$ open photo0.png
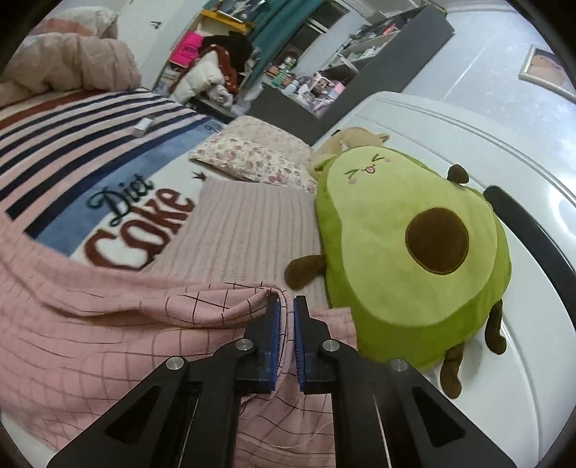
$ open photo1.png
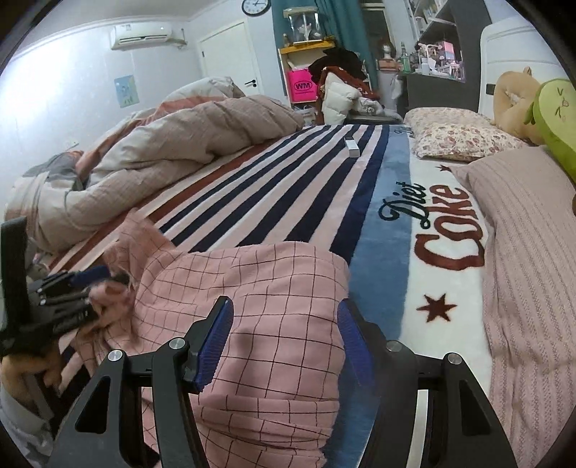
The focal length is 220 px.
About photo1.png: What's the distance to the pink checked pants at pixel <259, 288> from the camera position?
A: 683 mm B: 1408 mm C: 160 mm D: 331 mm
C
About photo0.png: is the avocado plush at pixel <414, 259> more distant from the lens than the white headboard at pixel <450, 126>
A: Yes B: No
B
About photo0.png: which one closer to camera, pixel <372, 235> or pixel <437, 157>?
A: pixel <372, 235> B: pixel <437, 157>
A
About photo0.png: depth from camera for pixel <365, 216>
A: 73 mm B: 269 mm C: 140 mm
B
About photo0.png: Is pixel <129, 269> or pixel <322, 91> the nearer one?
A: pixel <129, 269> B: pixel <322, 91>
A
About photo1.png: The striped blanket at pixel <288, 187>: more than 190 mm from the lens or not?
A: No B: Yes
B
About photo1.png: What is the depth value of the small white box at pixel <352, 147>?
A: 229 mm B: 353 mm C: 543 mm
C
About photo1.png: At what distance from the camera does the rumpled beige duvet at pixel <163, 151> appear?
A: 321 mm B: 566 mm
B
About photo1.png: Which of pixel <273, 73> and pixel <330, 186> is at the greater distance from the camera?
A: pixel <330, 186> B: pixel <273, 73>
B
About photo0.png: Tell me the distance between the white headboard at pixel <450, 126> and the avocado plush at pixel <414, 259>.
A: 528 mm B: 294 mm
A
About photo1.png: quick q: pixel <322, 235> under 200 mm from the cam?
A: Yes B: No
B
